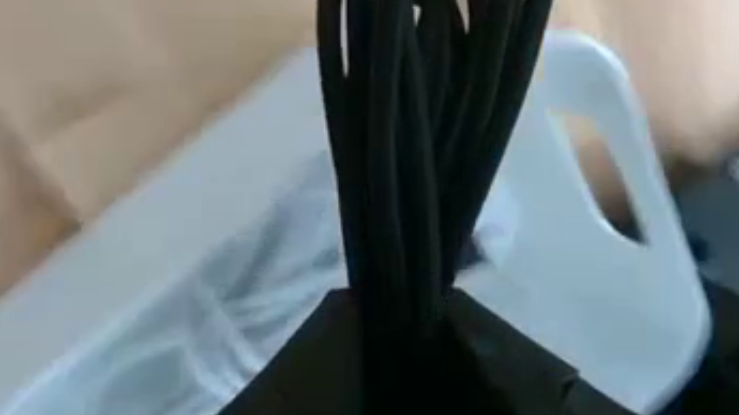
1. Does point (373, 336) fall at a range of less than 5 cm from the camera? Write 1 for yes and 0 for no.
0
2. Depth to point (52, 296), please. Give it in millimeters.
roughly 172 mm
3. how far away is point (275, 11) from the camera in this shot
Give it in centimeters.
roughly 19.4 cm
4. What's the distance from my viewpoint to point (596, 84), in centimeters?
roughly 15.5 cm
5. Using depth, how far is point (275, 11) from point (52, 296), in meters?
roughly 0.097 m
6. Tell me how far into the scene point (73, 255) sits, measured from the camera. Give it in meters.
roughly 0.183 m
